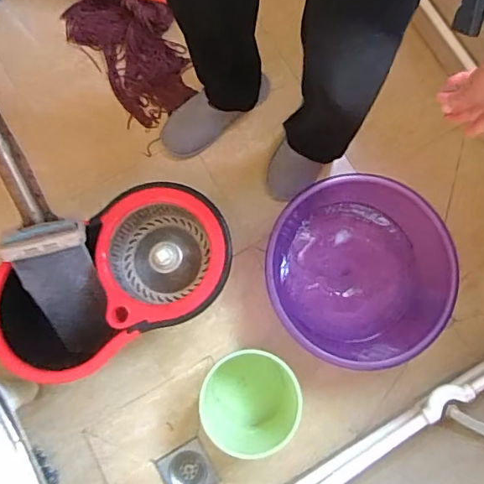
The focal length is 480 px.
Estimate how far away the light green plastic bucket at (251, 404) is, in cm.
94.1
